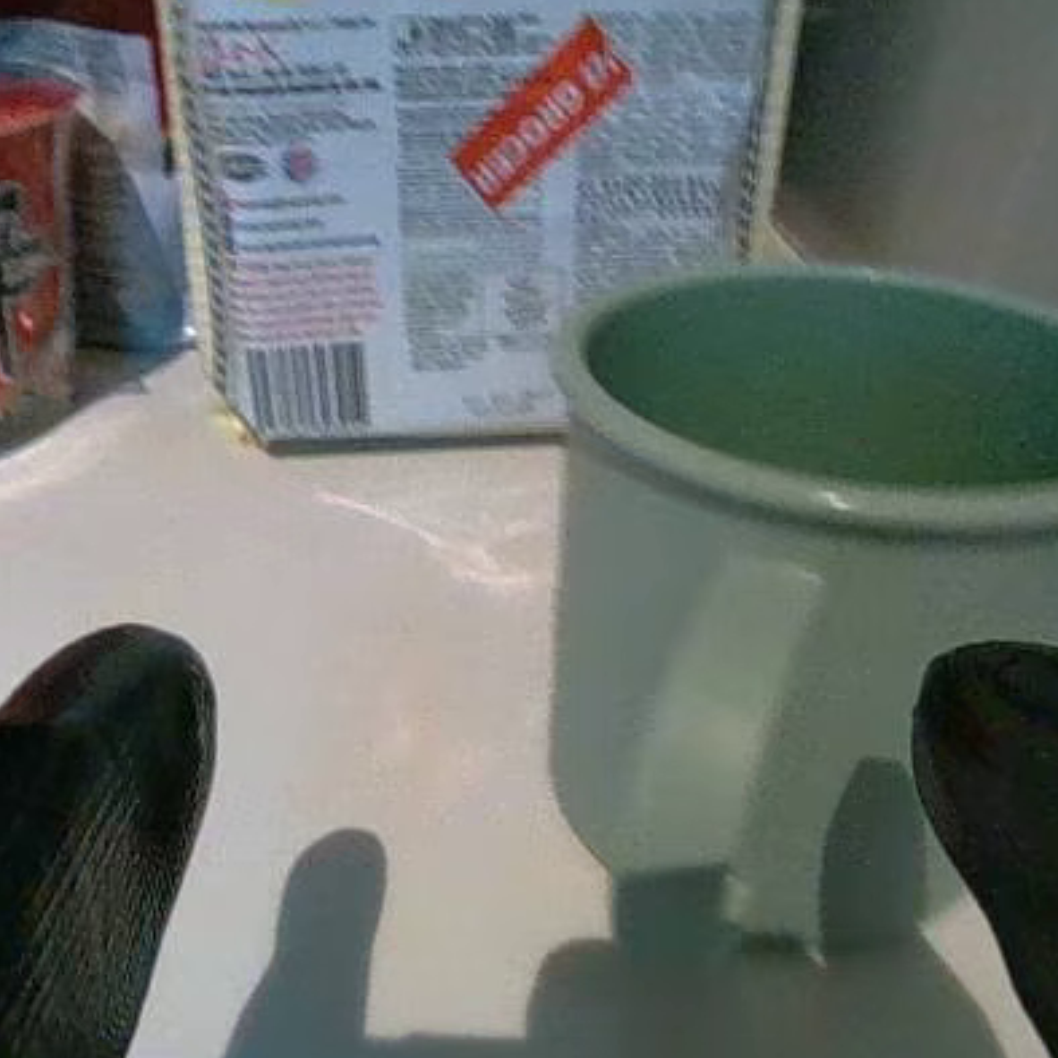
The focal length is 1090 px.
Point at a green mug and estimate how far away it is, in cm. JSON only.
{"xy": [847, 541], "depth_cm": 11.3}
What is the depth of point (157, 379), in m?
0.34
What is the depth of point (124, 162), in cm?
32.1
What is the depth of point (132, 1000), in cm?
8.2
